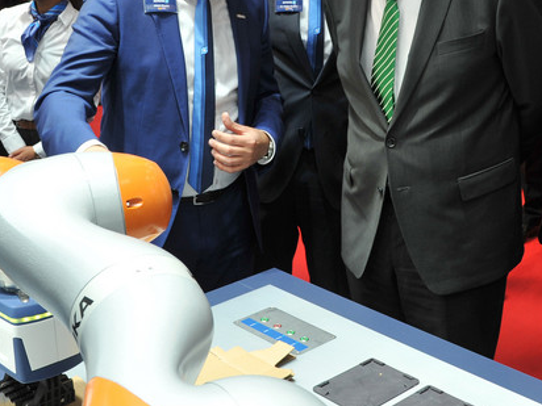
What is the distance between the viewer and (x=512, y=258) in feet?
7.61

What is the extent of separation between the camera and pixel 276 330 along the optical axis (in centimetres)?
172

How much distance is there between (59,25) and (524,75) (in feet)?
8.37

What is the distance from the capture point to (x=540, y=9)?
2.21 m

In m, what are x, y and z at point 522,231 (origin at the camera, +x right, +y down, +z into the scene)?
(0.73, 0.08, 2.43)

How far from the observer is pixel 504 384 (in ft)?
4.95

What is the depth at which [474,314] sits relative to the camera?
233cm

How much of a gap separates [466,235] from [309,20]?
91cm

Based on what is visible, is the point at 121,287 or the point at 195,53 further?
the point at 195,53

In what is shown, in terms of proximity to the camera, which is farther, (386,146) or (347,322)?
(386,146)

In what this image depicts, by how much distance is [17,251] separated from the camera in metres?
0.96

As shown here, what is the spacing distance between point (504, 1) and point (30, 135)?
2.91 meters

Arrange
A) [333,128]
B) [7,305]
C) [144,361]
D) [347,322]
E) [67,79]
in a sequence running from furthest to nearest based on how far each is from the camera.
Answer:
[333,128] → [67,79] → [347,322] → [7,305] → [144,361]

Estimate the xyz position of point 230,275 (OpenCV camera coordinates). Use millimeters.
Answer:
(-109, 202, 2440)

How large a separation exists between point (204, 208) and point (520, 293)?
234 centimetres

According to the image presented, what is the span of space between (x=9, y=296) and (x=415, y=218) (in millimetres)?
1231

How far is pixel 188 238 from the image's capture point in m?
2.32

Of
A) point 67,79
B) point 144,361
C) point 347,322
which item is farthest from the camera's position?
point 67,79

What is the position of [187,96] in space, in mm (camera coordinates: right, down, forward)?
(-215, -278, 2251)

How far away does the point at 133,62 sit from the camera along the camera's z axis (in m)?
2.23

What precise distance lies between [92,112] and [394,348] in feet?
2.96

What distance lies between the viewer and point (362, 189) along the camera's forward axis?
2349 mm
